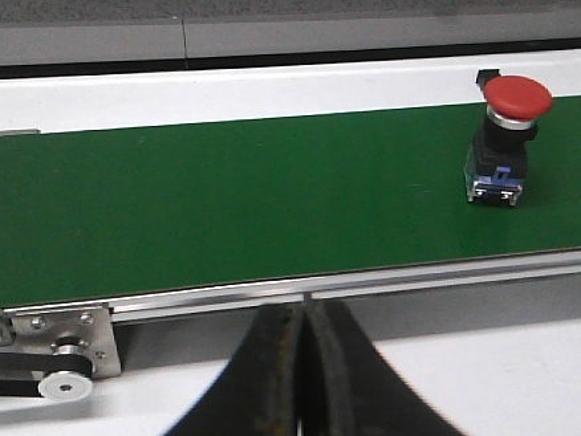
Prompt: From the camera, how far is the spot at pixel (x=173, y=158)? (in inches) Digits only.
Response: 17.1

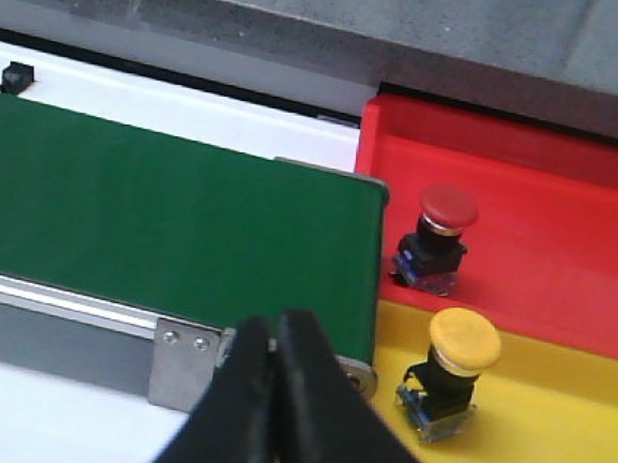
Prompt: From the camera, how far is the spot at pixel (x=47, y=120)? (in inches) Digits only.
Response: 18.0

